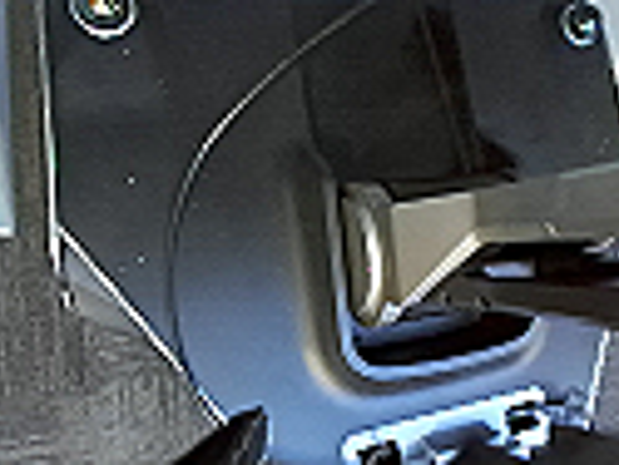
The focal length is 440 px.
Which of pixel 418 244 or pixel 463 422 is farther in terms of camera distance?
pixel 463 422

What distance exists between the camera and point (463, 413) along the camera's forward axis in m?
0.42

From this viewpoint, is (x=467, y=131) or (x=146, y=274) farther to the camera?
(x=467, y=131)

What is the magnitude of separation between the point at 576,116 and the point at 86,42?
1.743ft

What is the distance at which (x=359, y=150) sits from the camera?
46.9cm

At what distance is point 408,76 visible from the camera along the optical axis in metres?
0.51

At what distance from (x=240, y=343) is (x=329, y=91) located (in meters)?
0.28

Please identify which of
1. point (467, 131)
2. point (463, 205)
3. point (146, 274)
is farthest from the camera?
point (467, 131)

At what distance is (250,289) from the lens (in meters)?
0.39

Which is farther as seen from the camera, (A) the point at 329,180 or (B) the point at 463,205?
(A) the point at 329,180

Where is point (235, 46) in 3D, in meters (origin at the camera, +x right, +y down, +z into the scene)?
(-0.070, -0.176, 0.427)

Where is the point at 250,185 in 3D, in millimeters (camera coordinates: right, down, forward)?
(-53, -43, 405)

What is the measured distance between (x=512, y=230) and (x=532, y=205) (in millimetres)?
19

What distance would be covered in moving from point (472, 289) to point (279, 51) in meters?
0.30

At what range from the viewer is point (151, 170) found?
1.263ft

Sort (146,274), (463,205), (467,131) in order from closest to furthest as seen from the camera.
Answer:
(463,205), (146,274), (467,131)

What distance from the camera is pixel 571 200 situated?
0.19 metres

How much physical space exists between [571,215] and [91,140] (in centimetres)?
35.7

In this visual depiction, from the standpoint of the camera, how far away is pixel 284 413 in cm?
37.7

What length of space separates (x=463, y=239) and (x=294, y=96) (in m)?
0.24

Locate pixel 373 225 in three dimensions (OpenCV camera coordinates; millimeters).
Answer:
(49, -6, 334)

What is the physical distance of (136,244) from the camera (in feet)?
1.22

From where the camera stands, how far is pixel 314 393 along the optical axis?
38.5 centimetres
